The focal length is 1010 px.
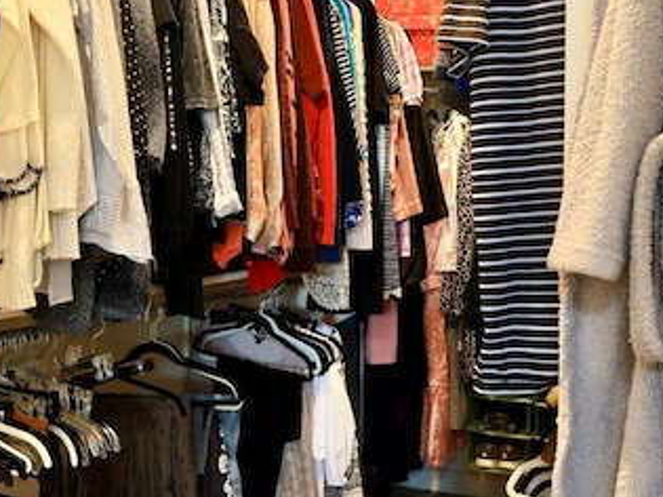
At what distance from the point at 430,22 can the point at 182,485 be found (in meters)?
2.01

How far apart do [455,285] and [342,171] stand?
111 cm

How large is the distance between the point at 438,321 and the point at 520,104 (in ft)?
7.65

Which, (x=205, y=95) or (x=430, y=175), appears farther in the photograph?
(x=430, y=175)

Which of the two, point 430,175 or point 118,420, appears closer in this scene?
point 118,420

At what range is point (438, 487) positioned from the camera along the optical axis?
4.24 metres

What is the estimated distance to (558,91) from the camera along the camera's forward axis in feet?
4.65

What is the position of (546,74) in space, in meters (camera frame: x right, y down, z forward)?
(0.30, -0.24, 1.42)

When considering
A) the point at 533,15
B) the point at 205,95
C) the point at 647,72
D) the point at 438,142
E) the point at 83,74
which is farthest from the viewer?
the point at 438,142

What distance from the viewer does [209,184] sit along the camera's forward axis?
208 cm

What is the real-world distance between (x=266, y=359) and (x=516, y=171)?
1.45 m

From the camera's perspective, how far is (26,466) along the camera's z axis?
68.5 inches

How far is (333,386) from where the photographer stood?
284 centimetres

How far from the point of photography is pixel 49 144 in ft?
5.50

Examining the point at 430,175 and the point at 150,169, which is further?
the point at 430,175

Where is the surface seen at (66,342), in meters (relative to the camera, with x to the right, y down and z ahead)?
(-0.68, 0.24, 2.55)

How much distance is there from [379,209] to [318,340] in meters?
0.46

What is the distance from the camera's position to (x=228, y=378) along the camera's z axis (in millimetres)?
2746

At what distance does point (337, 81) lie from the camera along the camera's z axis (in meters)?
2.69

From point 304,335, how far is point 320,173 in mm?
503

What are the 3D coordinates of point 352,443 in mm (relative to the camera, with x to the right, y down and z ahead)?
(58, 554, 2910)

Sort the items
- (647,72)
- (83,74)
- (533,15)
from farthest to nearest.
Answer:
(83,74), (533,15), (647,72)

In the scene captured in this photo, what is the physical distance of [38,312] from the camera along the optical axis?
6.29 ft
